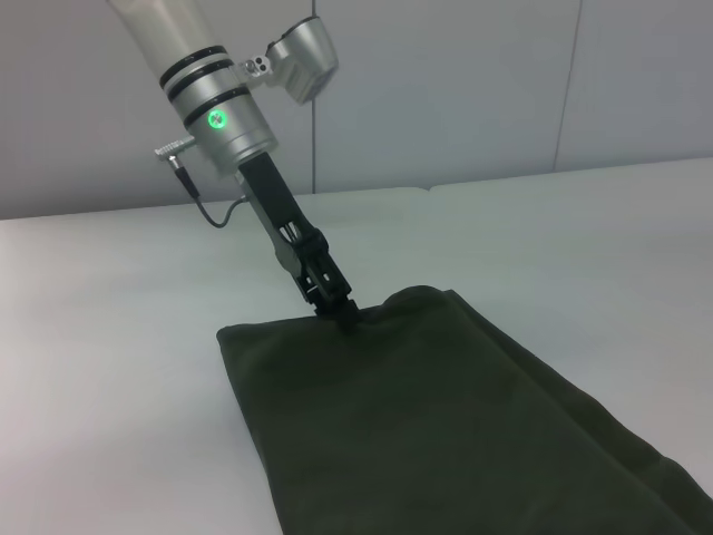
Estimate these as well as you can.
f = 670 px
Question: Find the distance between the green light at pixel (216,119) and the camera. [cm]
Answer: 48.0 cm.

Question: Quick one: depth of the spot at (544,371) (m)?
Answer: 0.530 m.

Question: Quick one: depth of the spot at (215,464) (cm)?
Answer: 42.8 cm.

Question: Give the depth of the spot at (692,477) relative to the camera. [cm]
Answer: 42.7 cm.

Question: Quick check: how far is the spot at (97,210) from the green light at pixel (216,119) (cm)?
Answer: 44.9 cm.

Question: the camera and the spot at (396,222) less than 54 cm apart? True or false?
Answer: False.

